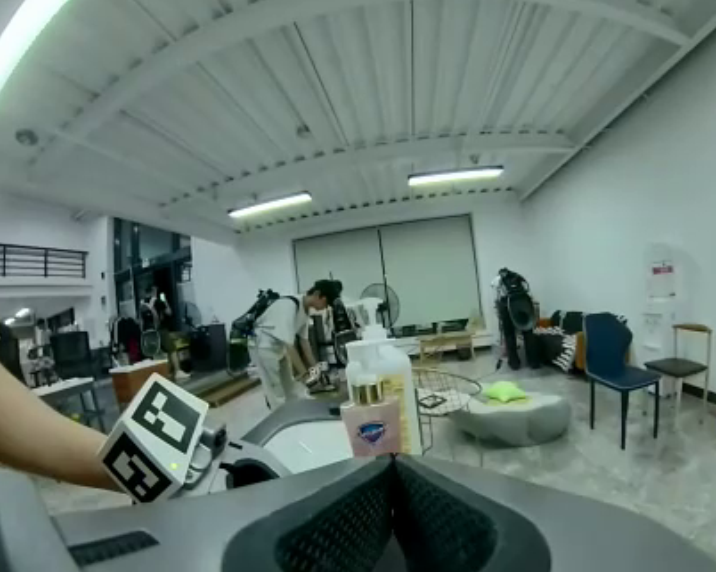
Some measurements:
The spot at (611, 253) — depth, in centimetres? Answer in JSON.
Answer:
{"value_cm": 229}
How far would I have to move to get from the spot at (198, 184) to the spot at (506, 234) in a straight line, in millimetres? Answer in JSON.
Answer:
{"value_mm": 4828}
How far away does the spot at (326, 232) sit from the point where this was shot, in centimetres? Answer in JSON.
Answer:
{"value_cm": 483}
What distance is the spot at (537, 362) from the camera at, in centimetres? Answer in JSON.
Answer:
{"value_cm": 285}
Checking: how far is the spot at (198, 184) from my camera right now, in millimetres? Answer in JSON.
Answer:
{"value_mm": 3435}
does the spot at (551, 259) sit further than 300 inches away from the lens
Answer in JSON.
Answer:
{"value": false}
